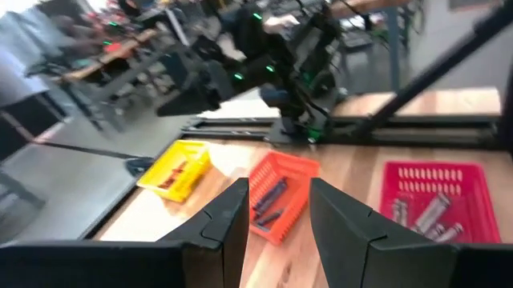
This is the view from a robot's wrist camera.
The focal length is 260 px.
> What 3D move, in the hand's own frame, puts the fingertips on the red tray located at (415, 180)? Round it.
right: 22 centimetres, down: 12 centimetres, forward: 24 centimetres
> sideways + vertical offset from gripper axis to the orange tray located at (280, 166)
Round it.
right: 3 centimetres, down: 15 centimetres
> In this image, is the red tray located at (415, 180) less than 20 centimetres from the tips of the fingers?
no
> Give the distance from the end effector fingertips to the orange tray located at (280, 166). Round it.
39 centimetres
